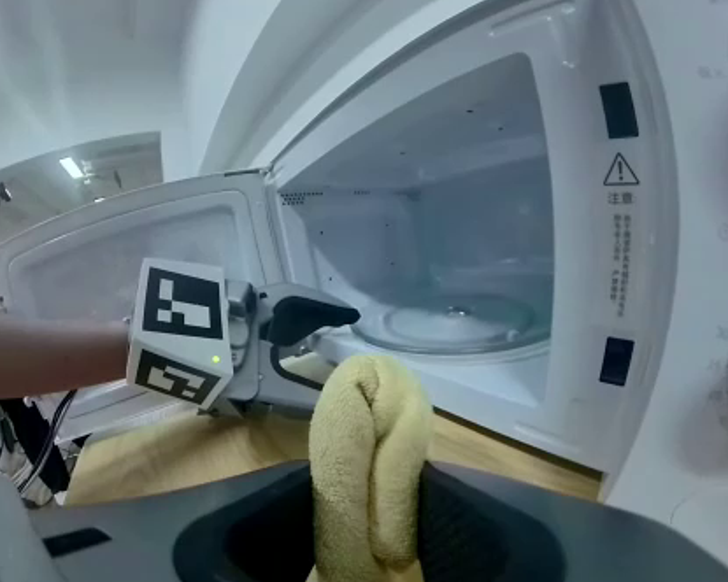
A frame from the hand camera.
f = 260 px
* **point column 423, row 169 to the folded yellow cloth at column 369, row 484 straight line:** 40cm
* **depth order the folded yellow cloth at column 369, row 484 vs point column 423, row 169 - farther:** point column 423, row 169
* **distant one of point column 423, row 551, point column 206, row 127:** point column 206, row 127
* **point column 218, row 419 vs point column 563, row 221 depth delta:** 14cm
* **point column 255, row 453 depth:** 19cm
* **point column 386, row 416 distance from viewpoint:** 8cm
